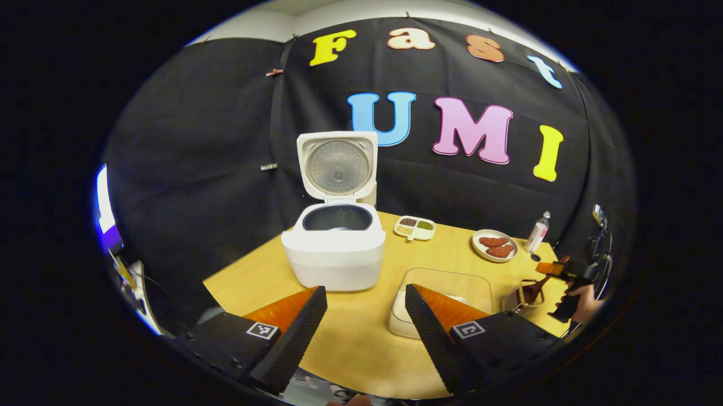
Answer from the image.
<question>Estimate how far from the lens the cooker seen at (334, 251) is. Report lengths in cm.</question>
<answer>Close to 33 centimeters.</answer>
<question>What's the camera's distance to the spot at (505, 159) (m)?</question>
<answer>The camera is 0.55 meters from the spot at (505, 159).</answer>
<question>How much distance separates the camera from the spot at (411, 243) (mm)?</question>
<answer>About 632 millimeters.</answer>
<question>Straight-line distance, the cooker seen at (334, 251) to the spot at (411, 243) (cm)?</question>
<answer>I get 38 centimeters.</answer>
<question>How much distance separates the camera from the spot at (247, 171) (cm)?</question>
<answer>Its depth is about 84 centimeters.</answer>
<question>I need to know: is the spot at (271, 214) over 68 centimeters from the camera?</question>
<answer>yes</answer>
